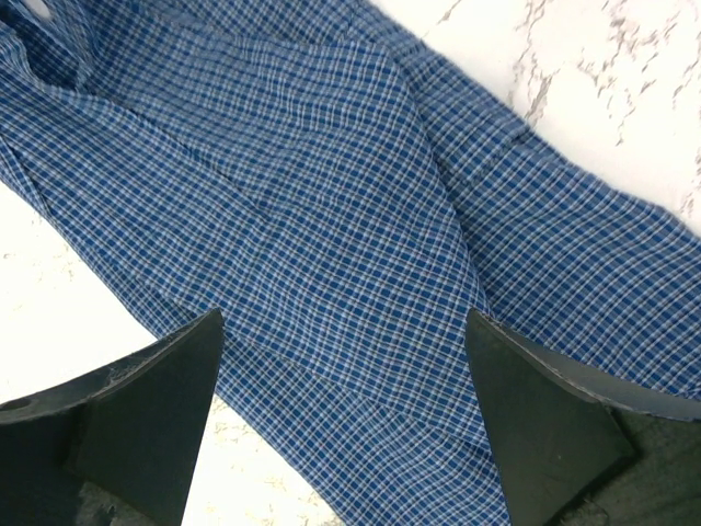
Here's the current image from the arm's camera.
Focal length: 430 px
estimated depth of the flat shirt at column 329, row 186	9in
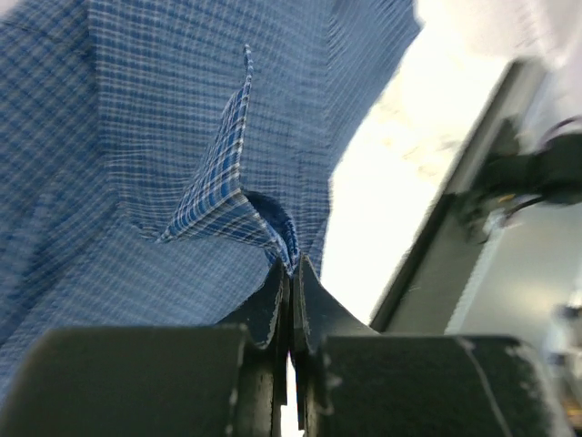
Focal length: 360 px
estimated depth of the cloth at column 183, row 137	10in
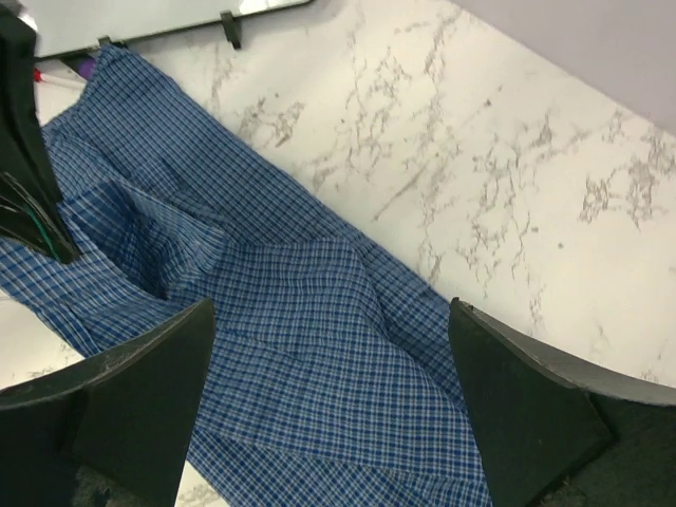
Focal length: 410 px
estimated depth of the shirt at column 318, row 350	14in
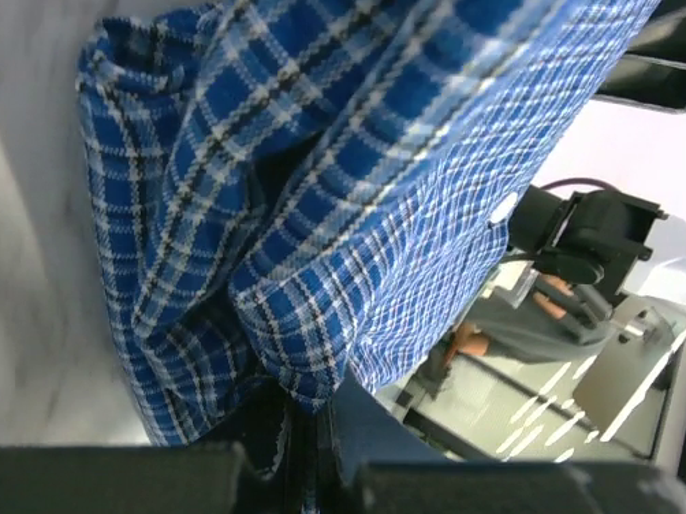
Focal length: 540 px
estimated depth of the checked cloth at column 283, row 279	3in
